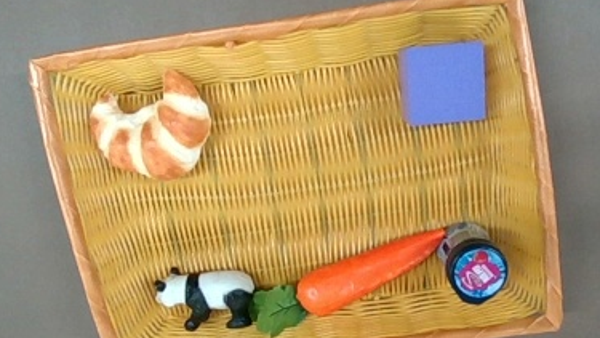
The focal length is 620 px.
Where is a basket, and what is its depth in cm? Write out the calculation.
Location: (312, 173)
Edges: (68, 225), (547, 154)
Size in pixels = sqrt((547 - 68)^2 + (225 - 154)^2) = 484 px
True size ≈ 39.7 cm
Depth = focal length * true size / size in pixels = 620 * 39.7 / 484 = 50.9 cm
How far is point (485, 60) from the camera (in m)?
0.52
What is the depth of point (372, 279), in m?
0.55
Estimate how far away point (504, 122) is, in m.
0.53
